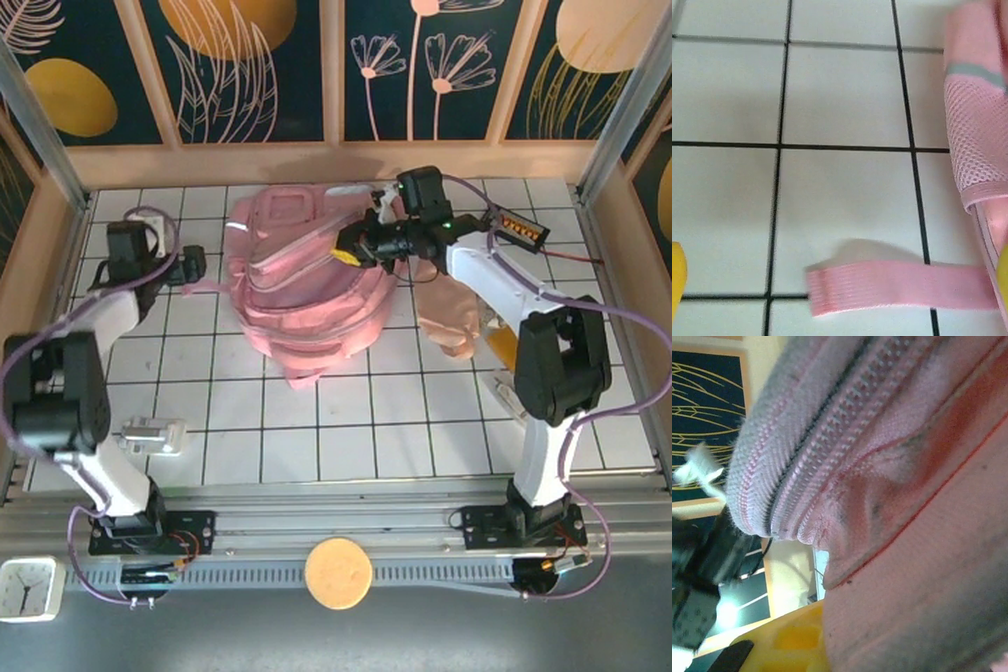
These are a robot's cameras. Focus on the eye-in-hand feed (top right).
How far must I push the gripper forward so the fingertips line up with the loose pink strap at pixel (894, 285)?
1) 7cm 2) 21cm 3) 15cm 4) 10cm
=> 1) 7cm
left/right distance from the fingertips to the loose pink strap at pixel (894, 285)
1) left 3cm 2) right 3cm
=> 2) right 3cm
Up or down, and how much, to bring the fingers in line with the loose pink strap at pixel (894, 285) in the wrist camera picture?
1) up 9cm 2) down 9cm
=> 2) down 9cm
